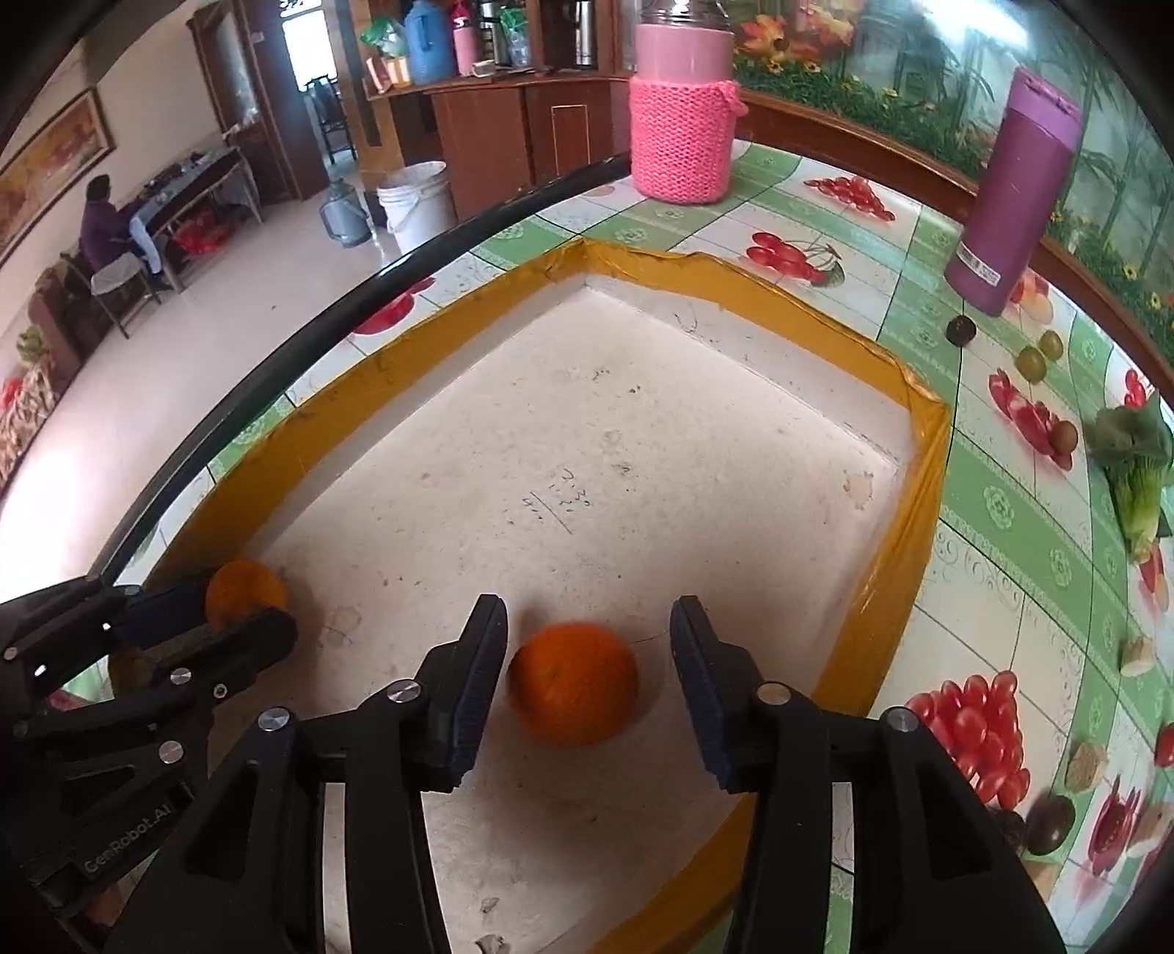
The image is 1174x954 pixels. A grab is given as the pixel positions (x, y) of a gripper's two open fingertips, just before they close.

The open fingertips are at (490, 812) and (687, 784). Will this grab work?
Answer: No

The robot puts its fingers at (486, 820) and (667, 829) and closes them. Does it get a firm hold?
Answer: No

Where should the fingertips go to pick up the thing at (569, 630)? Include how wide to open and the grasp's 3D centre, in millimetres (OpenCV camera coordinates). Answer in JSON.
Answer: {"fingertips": [[490, 738], [653, 635]], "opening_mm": 57, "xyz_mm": [-3, 57, 121]}

